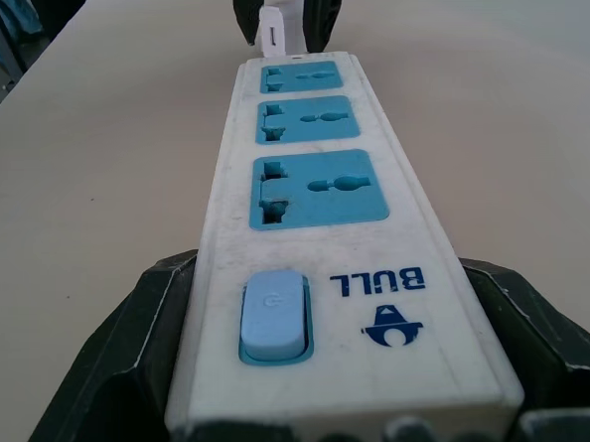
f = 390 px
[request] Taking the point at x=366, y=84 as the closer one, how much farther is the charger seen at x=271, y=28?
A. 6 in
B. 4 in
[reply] B
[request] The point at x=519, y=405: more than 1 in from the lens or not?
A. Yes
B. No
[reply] A
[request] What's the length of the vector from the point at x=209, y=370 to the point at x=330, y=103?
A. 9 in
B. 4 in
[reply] B
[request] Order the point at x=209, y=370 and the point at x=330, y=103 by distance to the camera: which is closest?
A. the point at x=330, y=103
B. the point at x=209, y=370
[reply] B
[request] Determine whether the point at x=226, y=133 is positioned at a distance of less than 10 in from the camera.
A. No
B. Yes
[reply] B
